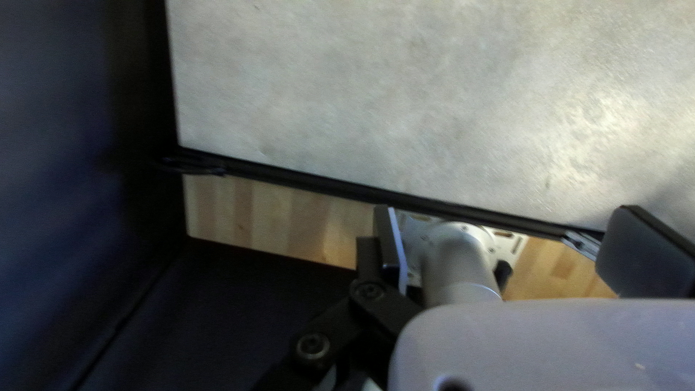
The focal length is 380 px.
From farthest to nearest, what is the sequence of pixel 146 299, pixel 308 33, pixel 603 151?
pixel 146 299
pixel 603 151
pixel 308 33

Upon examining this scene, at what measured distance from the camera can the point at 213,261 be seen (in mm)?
943

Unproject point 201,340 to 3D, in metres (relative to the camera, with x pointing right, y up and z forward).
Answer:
(-0.292, -0.280, 0.773)

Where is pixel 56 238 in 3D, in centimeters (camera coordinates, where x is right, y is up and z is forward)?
(-40.2, -4.8, 52.9)

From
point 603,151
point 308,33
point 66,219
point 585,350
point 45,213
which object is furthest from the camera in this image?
point 66,219

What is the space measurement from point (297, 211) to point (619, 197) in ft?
1.40

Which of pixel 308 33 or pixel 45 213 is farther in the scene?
pixel 45 213

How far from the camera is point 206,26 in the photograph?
1.405ft

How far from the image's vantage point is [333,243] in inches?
22.79

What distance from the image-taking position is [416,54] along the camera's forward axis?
0.42 m

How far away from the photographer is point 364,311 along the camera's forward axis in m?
0.10

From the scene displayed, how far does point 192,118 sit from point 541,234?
484 millimetres

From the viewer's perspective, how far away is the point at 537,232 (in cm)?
51.0

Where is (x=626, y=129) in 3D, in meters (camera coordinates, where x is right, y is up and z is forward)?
(0.325, 0.085, 0.440)

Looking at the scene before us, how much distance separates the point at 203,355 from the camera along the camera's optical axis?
74.9 centimetres

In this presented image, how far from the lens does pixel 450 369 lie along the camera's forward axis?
0.07m

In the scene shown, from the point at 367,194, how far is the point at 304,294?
1.489ft

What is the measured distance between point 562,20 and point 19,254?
26.84 inches

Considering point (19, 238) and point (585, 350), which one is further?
point (19, 238)

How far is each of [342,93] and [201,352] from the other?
592 mm

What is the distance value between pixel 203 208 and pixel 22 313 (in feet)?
0.88

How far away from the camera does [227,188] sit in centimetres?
54.9
